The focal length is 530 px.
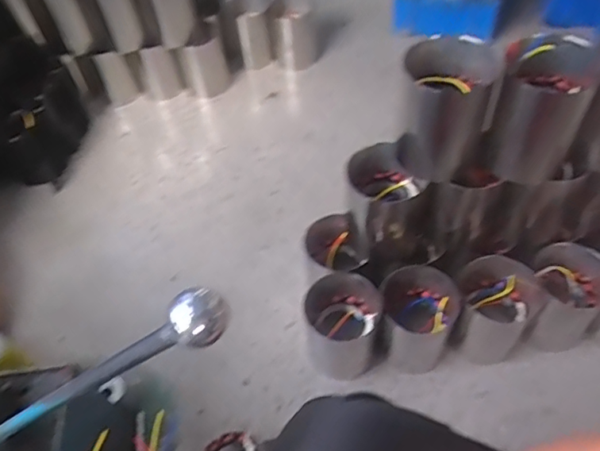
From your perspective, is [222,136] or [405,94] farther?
[222,136]

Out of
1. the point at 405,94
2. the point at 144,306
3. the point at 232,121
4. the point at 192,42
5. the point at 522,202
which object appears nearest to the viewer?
the point at 405,94

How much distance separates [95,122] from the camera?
1.389m

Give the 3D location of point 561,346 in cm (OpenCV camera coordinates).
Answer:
(44.7, 20.7, 90.2)

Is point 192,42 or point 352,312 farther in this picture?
point 192,42

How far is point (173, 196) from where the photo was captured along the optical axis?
1179 millimetres

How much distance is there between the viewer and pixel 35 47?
1315mm

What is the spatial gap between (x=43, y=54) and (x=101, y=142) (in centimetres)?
28.0

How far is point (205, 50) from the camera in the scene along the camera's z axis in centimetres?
132.9

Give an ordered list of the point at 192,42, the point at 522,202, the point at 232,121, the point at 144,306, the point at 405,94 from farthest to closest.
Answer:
the point at 232,121
the point at 192,42
the point at 144,306
the point at 522,202
the point at 405,94

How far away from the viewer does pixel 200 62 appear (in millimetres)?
1348

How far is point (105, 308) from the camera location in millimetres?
1017

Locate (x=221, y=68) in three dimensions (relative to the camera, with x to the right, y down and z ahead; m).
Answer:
(-0.207, -0.412, 1.386)

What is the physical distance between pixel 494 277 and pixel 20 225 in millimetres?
987

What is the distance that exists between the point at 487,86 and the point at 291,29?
0.843 meters

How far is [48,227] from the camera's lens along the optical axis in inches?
46.42

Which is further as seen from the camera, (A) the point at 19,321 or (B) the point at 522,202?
(A) the point at 19,321

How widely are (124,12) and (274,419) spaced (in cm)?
97.0

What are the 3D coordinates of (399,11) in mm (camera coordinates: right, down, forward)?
(311, -667, 1647)

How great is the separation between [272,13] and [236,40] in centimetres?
13.3

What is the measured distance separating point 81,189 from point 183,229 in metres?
0.281

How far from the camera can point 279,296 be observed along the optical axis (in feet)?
3.283

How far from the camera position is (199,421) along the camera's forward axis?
86.6 centimetres
